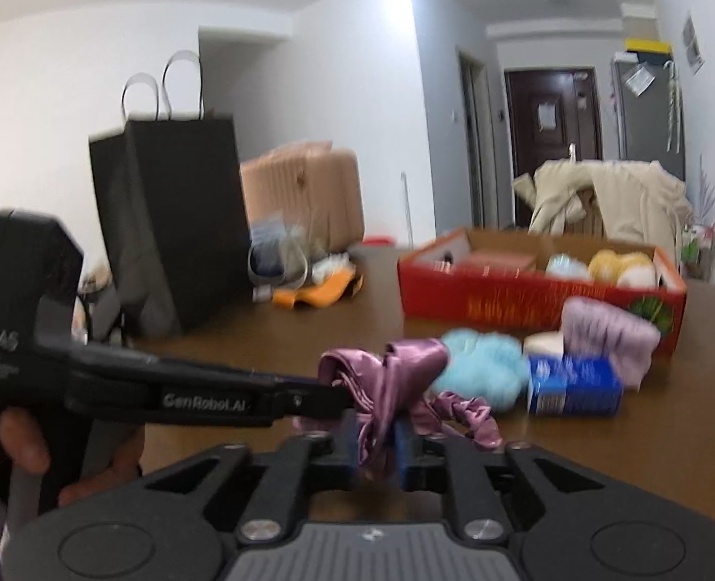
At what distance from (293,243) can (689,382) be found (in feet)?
2.089

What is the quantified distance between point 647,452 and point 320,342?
345 mm

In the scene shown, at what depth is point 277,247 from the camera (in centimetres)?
70.5

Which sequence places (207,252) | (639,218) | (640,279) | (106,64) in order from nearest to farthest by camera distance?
(640,279), (207,252), (639,218), (106,64)

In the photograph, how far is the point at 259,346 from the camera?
17.38 inches

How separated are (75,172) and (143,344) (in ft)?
7.879

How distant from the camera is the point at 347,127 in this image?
314.6 centimetres

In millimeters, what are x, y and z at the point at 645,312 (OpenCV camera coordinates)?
(276, 14, 287)

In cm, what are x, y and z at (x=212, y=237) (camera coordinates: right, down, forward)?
(-23.8, -9.1, 58.7)

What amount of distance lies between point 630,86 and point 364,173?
2.370 meters

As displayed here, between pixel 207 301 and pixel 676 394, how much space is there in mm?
614

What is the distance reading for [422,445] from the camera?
3.94 inches

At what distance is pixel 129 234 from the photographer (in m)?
0.489

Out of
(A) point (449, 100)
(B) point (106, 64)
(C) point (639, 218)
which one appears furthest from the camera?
(A) point (449, 100)

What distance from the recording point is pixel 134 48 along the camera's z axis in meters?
2.060

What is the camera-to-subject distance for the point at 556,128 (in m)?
3.884

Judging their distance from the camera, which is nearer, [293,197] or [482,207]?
[293,197]

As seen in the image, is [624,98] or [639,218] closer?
[639,218]

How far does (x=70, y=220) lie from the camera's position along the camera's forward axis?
79.87 inches

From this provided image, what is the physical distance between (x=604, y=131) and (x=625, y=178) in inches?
145.16

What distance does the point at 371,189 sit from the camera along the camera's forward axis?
10.570ft

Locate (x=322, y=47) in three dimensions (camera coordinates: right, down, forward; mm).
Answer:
(-350, -2279, 3000)
